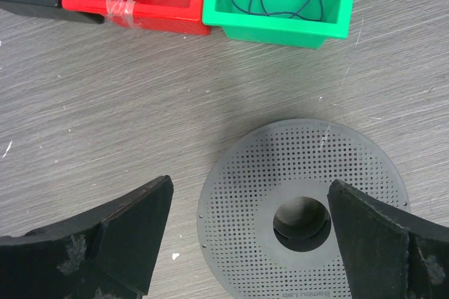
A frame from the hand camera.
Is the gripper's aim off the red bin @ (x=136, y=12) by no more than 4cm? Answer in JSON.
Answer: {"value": false}
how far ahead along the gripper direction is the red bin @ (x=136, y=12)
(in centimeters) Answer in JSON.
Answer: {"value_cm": 15}
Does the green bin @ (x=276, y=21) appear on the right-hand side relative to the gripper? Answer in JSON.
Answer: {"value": true}
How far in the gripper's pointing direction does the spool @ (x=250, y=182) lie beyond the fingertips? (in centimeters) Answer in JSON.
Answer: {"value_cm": 6}
